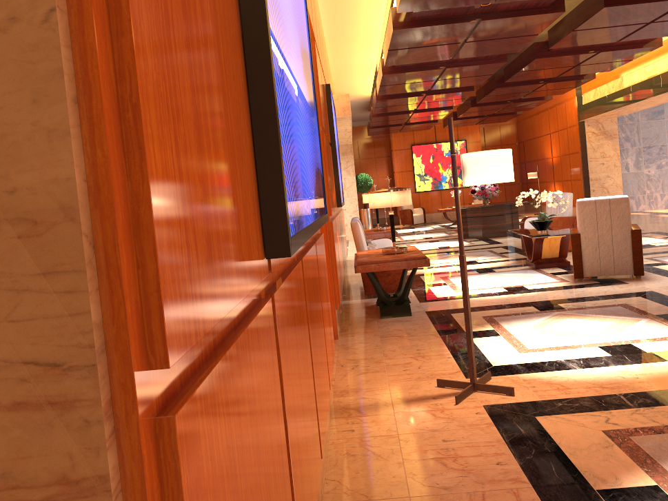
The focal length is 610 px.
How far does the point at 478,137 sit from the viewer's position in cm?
2196

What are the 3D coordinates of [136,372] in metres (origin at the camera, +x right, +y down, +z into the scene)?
(-0.20, 0.12, 0.61)

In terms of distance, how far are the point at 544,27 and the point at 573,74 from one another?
4.72m

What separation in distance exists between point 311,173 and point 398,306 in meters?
4.02

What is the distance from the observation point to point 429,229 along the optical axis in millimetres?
18746

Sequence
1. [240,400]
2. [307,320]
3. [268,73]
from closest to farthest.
[240,400]
[268,73]
[307,320]

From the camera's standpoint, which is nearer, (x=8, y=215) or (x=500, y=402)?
(x=8, y=215)

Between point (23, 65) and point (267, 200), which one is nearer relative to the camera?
point (23, 65)

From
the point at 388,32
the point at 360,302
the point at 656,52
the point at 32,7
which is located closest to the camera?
the point at 32,7

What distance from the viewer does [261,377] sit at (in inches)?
46.6

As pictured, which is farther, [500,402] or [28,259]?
[500,402]

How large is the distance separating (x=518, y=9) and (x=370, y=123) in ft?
34.1

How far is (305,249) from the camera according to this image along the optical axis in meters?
2.63

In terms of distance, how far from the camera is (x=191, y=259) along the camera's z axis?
2.52 feet

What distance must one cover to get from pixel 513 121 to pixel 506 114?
17.9 ft

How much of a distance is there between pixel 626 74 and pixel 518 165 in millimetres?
9888

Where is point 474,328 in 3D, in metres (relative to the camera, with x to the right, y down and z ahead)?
(1.22, 0.68, 5.35)

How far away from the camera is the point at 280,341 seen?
4.85 ft

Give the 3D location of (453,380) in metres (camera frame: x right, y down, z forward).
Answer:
(0.77, 0.84, 4.00)

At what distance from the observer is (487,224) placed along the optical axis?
13.7 metres

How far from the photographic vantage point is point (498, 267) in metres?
8.92

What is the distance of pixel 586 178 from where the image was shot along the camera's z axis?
17.6 metres

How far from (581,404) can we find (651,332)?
1689mm
